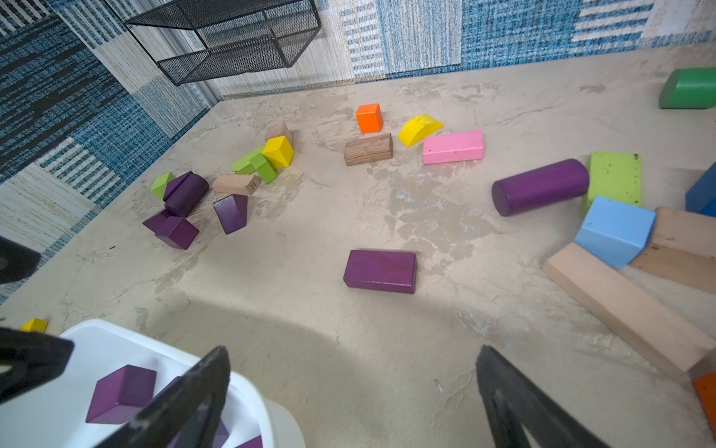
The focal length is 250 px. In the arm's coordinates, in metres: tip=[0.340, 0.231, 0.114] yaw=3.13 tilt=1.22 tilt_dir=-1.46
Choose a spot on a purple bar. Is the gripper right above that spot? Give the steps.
Purple bar: pixel (379, 271)
Where the gripper would land: (400, 410)
Gap right in the image ≈ -0.004 m
Gap up in the image ≈ 0.088 m
Image right, in the arm's axes = (cos(yaw), sin(yaw)) = (cos(3.13), sin(3.13)) = (-1.000, 0.012)
Image up, in the arm's axes = (-sin(yaw), cos(yaw)) = (-0.012, -1.000)
Move = gap right × image right + gap up × image up = -0.004 × (-1.000, 0.012) + 0.088 × (-0.012, -1.000) = (0.003, -0.088) m
Target = tip + move = (0.340, 0.231) + (0.003, -0.088) = (0.343, 0.143) m
Length of the move = √(0.003² + (-0.088)²) = 0.088 m
Lined up (within 0.02 m)? 0.088 ≥ 0.02, so no
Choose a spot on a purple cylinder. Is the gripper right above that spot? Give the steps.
Purple cylinder: pixel (540, 187)
Where the gripper would land: (400, 410)
Gap right in the image ≈ 0.131 m
Gap up in the image ≈ 0.129 m
Image right, in the arm's axes = (cos(yaw), sin(yaw)) = (cos(3.13), sin(3.13)) = (-1.000, 0.012)
Image up, in the arm's axes = (-sin(yaw), cos(yaw)) = (-0.012, -1.000)
Move = gap right × image right + gap up × image up = 0.131 × (-1.000, 0.012) + 0.129 × (-0.012, -1.000) = (-0.133, -0.127) m
Target = tip + move = (0.340, 0.231) + (-0.133, -0.127) = (0.207, 0.104) m
Length of the move = √((-0.133)² + (-0.127)²) = 0.184 m
Lined up (within 0.02 m)? 0.184 ≥ 0.02, so no
